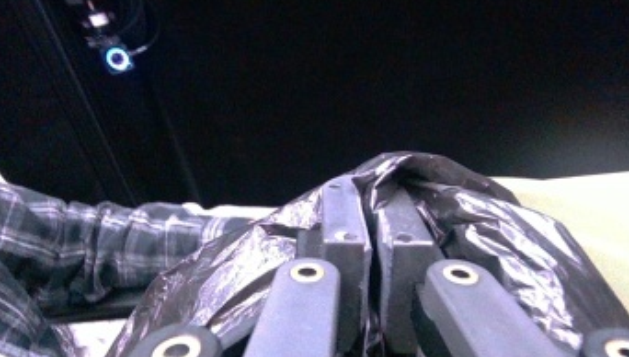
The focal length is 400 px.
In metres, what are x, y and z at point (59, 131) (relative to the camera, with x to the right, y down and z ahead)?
(-0.711, -0.131, 1.119)

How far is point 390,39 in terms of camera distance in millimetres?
1125

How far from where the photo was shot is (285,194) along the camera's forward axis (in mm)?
1459

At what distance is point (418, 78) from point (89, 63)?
946 mm

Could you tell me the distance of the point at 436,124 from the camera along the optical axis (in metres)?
1.237

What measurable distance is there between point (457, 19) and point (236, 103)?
0.703m

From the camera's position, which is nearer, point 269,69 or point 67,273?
point 67,273

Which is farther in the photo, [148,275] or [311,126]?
[311,126]

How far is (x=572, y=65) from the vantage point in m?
1.097

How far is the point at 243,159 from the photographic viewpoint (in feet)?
4.625

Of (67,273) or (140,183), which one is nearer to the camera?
(67,273)

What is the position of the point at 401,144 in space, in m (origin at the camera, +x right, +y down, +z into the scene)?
(0.282, -0.110, 1.287)

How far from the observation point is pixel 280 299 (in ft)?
0.208

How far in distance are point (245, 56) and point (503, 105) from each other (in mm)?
785

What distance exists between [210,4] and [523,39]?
87.6 centimetres

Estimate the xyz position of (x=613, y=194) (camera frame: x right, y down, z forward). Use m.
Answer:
(0.403, 0.021, 0.530)

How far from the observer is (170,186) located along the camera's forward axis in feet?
4.846

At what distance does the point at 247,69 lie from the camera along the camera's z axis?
122.6 centimetres

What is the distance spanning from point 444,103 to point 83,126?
106.2 cm

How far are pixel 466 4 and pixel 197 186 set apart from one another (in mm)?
1078

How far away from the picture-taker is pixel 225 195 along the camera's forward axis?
4.967 ft
